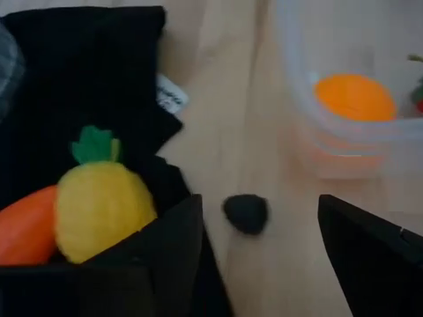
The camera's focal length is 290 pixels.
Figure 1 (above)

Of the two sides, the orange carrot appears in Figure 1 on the left.
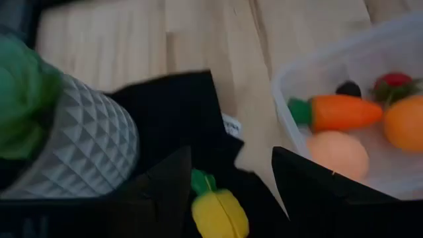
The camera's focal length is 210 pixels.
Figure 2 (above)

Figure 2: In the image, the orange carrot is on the right.
